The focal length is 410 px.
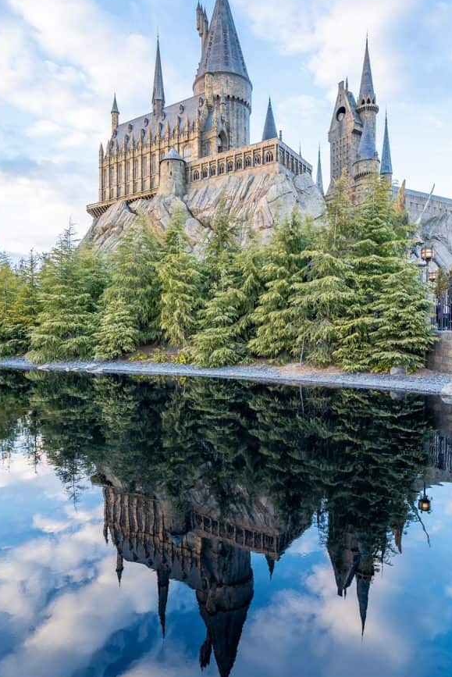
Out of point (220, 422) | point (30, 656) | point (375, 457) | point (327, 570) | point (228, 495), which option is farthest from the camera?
point (220, 422)

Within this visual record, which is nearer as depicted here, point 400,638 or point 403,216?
point 400,638

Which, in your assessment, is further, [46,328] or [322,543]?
[46,328]

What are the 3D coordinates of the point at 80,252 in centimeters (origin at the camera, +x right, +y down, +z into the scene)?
(-887, -525, 2510)

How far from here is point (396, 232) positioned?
1617 centimetres

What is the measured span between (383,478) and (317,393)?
23.0ft

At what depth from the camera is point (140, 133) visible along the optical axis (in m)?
56.7

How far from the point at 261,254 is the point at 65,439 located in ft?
44.4

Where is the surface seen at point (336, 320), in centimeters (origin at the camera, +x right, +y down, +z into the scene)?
(423, -68, 1560)

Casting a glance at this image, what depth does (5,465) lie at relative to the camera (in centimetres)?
579

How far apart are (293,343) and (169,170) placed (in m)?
37.9

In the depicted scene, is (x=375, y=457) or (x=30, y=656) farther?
(x=375, y=457)

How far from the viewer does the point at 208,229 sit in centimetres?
4155

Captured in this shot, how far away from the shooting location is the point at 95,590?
3.04m

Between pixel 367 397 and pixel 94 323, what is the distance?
16.1 metres

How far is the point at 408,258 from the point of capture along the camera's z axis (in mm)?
16072

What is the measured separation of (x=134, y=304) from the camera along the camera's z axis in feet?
69.8

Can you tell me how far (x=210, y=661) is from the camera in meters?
2.40

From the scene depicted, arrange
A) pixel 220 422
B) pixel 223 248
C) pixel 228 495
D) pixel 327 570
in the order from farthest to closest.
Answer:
1. pixel 223 248
2. pixel 220 422
3. pixel 228 495
4. pixel 327 570

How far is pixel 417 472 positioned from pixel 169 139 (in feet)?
183

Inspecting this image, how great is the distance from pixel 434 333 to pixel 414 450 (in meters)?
9.18

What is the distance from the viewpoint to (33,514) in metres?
4.36

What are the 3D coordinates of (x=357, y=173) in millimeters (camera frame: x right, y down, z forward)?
(15212, -18992, 47288)
